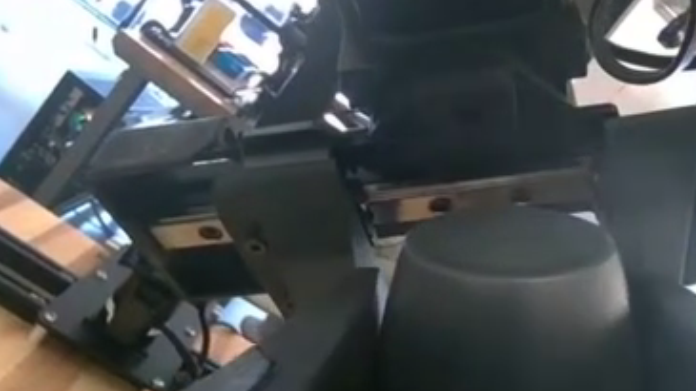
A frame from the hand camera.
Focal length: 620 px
Can you tell me whether the surface at <380, 237> or the surface at <458, 359> is closer to the camera? surface at <458, 359>
Depth-wise, how much farther is the surface at <534, 144> than the surface at <464, 390>? Use cm. Digits only. 6.4
How far off is the surface at <380, 237> from the surface at <458, 359>? Use cm. Digits only. 8.0
Tell me the distance between the surface at <54, 187> and the surface at <534, 144>. Use cm. Digits only. 208.3
